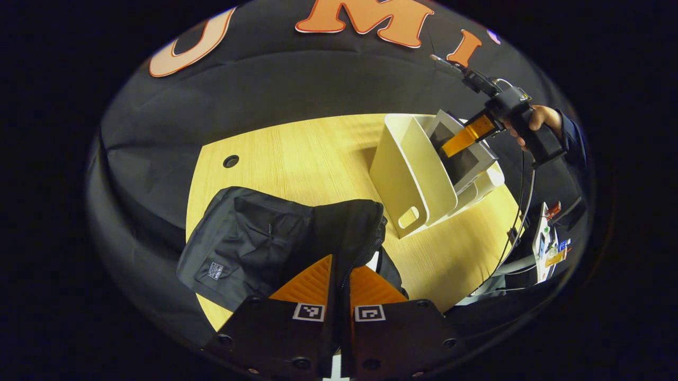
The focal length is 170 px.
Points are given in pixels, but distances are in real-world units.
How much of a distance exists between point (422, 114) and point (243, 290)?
0.945m

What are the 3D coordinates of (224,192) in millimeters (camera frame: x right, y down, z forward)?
(-265, -3, 334)

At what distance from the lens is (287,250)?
0.981 ft

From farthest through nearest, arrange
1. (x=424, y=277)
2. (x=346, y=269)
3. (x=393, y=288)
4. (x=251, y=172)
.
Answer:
1. (x=251, y=172)
2. (x=424, y=277)
3. (x=346, y=269)
4. (x=393, y=288)

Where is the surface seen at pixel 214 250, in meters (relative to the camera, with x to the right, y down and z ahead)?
(-0.260, 0.135, 0.270)

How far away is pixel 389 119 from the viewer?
0.318 m

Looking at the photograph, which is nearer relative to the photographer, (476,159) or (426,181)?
(476,159)

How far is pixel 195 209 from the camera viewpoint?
0.379 m

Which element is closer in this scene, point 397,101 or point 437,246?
point 437,246

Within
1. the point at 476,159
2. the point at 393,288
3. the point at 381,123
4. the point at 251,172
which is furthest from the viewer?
the point at 381,123

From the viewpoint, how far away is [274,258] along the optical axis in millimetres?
287

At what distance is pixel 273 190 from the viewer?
426 millimetres

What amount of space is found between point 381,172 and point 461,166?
0.192 m

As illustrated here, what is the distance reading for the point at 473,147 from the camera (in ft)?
0.767

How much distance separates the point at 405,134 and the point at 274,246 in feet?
1.349

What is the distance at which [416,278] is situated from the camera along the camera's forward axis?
32.0 centimetres

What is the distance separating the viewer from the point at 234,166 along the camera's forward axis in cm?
46.8

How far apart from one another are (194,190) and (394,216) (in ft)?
2.012

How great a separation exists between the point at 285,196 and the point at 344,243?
31.6 centimetres

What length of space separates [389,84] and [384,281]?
0.633 m

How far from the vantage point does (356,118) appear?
1.989 ft

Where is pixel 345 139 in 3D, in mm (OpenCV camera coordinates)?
(26, -205, 537)

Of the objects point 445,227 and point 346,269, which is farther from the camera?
point 445,227
